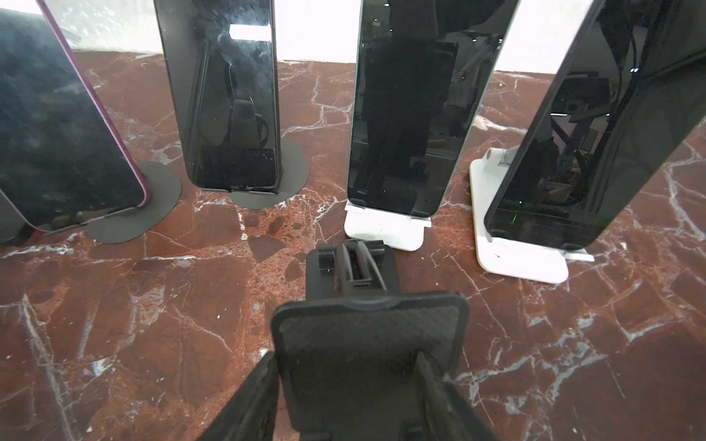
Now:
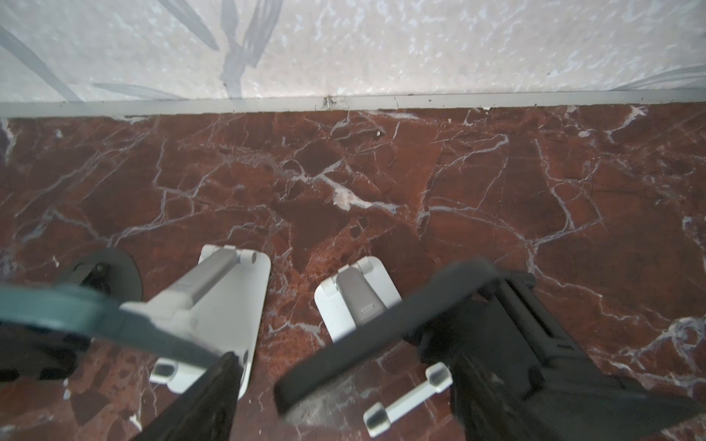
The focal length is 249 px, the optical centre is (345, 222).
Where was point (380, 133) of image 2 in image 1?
[501, 85]
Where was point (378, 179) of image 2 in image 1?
[508, 113]
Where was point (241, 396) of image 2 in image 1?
[415, 254]
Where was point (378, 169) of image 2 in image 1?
[506, 106]
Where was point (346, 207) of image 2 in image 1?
[484, 128]
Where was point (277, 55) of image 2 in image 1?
hidden
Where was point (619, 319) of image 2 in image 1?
out of view
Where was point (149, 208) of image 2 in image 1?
[310, 116]
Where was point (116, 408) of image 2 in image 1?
[292, 252]
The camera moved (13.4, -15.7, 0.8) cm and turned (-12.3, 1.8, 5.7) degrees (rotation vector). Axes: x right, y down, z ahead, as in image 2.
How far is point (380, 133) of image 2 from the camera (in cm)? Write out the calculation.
In image 1: (501, 85)
Lens distortion: small, but non-square pixels can throw off triangulation
Depth ≈ 27.2 cm
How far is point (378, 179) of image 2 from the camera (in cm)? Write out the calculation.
In image 1: (508, 113)
Lens distortion: small
Corrected for the turn = (508, 113) rotated by (12.3, -1.8, -5.7) degrees = (503, 27)
Parallax in y = 27 - 179 = -152 px
Pixels from centre = 27 - 222 = -195 px
Depth = (focal length * move down - pixels from centre * move ahead) / parallax = (249 * (-15.7) - (-195) * 0.8) / (-152) = (-3909.3 - (-156)) / (-152) = -3753.3 / (-152) = 24.7 cm
